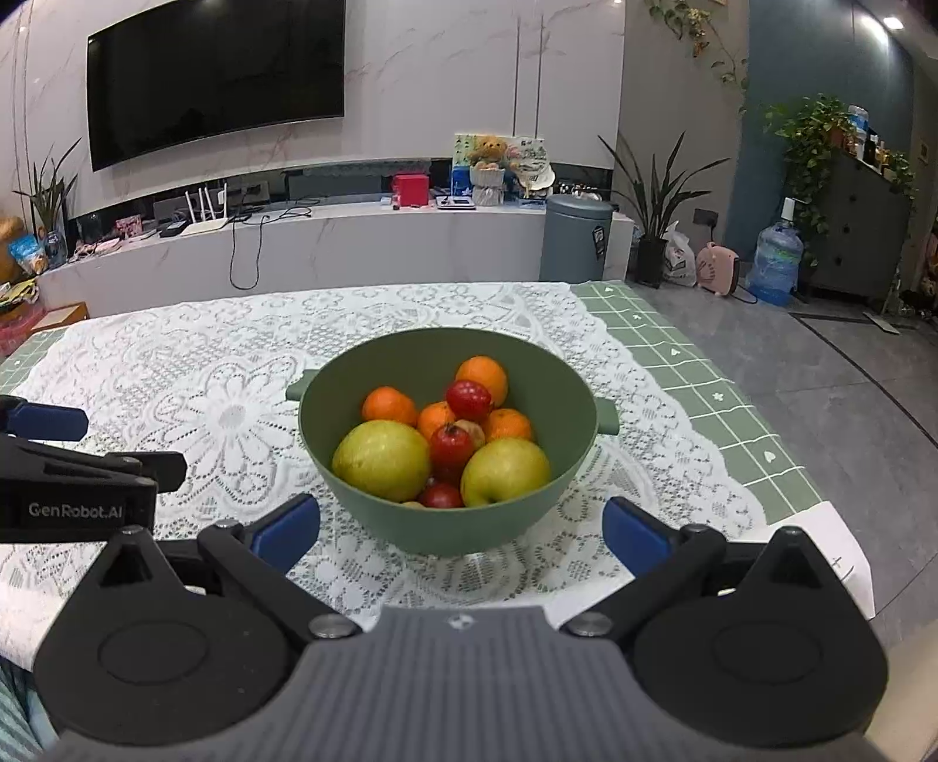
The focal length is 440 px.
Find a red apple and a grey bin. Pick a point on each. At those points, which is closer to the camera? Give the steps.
Red apple: at (467, 398), depth ≈ 32.2 cm
Grey bin: at (578, 223), depth ≈ 142.3 cm
Depths: 32.2 < 142.3
Closer to the camera: red apple
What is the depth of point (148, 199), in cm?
152.0
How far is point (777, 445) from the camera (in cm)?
37.3
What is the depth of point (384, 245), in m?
1.60
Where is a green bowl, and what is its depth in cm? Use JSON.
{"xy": [418, 363], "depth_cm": 36.8}
